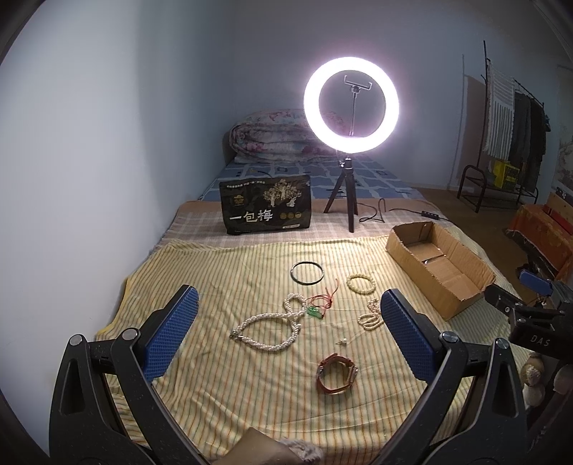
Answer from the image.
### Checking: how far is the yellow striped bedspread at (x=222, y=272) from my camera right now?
Looks like 44.7 centimeters.

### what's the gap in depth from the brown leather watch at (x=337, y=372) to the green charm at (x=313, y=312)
Something like 10.2 centimeters.

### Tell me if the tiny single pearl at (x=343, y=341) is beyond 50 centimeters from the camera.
no

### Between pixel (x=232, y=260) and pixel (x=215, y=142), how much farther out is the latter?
Depth difference is 58.5 centimeters.

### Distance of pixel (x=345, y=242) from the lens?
It's about 54.2 centimeters away.

